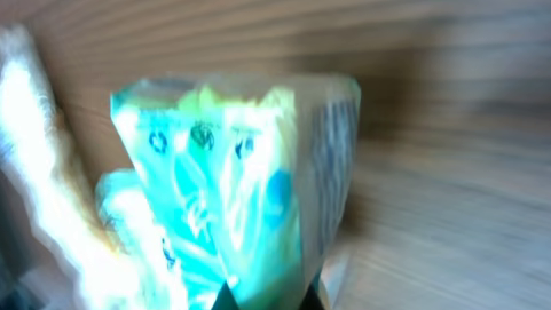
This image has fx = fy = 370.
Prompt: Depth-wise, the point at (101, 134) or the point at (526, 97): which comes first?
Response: The point at (526, 97).

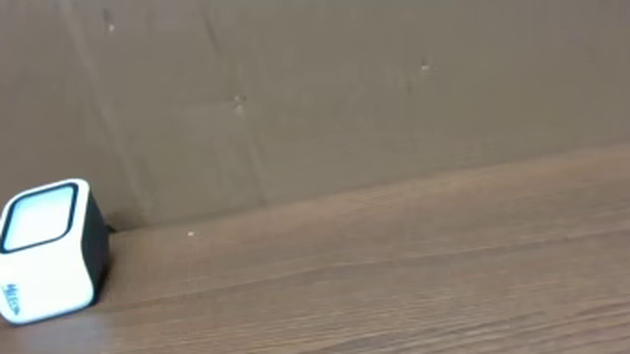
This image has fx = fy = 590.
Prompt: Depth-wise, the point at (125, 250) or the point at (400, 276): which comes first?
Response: The point at (400, 276).

